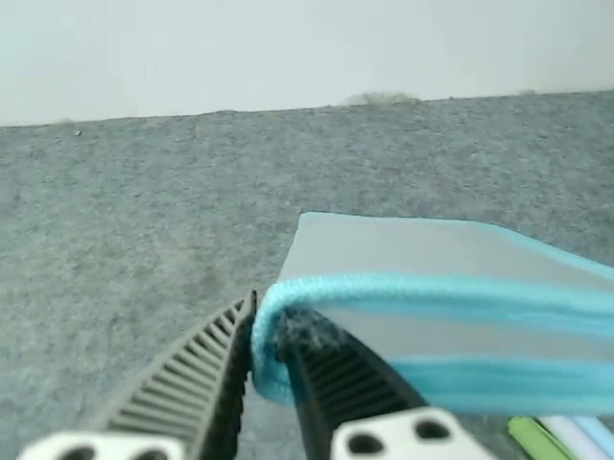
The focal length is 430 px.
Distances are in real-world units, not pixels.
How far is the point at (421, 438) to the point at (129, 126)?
495 millimetres
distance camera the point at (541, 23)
446 millimetres
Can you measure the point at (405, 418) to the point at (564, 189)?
362 millimetres
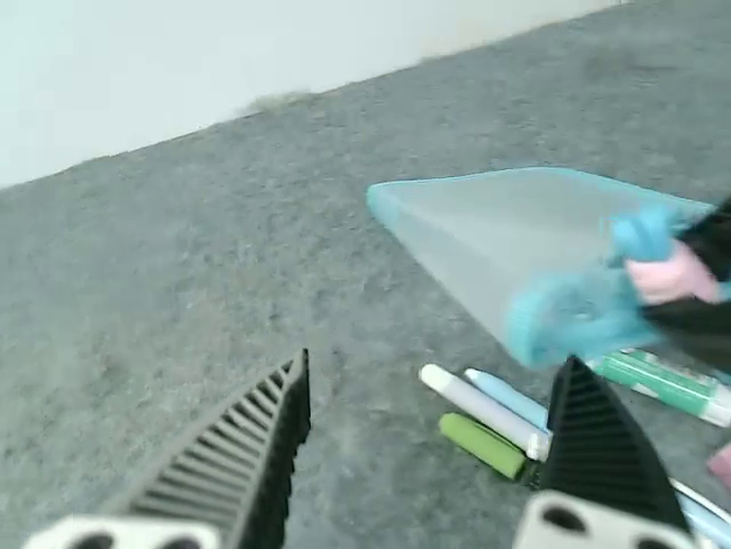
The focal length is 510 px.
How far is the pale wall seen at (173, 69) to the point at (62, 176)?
146 millimetres
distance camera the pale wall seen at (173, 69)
458 millimetres
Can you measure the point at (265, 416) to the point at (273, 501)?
15 millimetres
